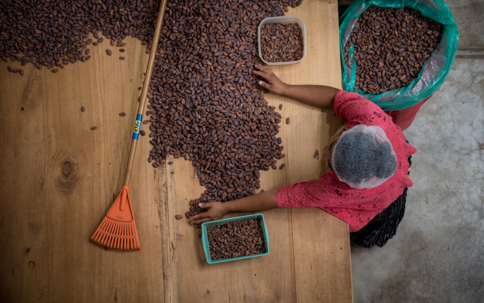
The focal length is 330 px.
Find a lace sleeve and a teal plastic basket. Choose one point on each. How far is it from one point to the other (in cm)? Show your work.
Lace sleeve: pixel (321, 194), depth ≈ 114.9 cm
Teal plastic basket: pixel (229, 221), depth ≈ 132.2 cm
Gap across the image ≈ 35.7 cm
Depth gap = 132.2 - 114.9 = 17.3 cm
Straight-line distance = sqrt(gap across the image^2 + depth gap^2) = sqrt(35.7^2 + 17.3^2) = 39.7 cm
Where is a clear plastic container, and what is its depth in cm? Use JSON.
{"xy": [283, 22], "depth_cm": 139.3}
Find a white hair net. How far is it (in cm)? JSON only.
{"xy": [364, 157], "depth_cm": 95.9}
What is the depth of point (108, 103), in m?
1.401
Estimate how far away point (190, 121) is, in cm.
135.0
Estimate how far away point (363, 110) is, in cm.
111.6
